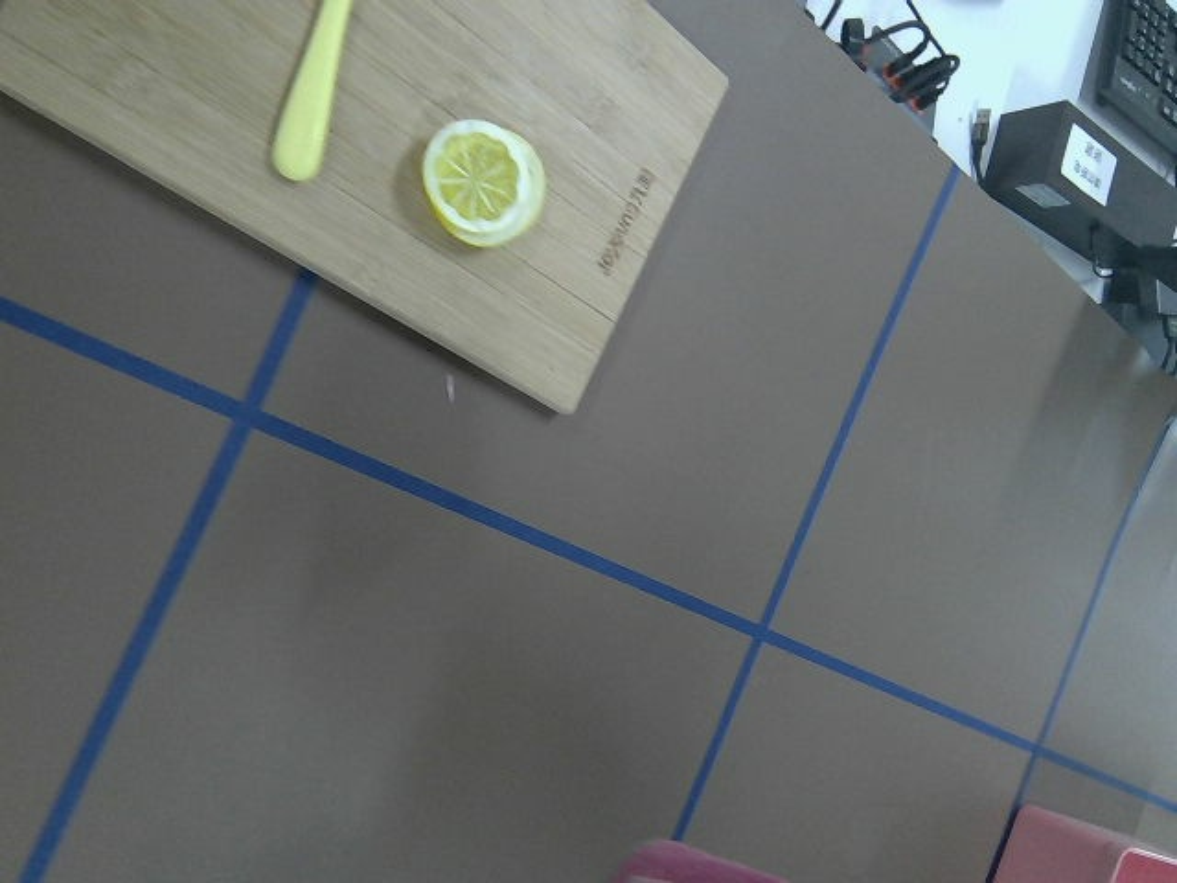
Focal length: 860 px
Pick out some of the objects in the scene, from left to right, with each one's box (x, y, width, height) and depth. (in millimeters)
wooden cutting board: [0, 0, 726, 412]; 513 mm
yellow-green knife: [272, 0, 81, 182]; 423 mm
lemon half: [423, 120, 123, 127]; 458 mm
black power supply box: [984, 101, 193, 168]; 800 mm
black keyboard: [1098, 0, 79, 155]; 911 mm

